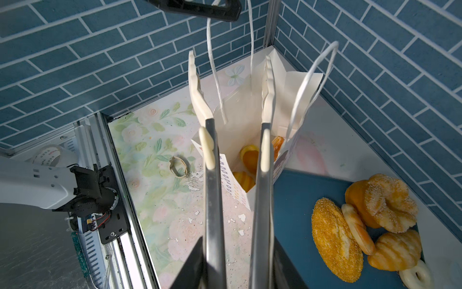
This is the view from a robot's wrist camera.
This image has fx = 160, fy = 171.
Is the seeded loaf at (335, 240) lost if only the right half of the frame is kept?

no

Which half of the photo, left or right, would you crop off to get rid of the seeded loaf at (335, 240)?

right

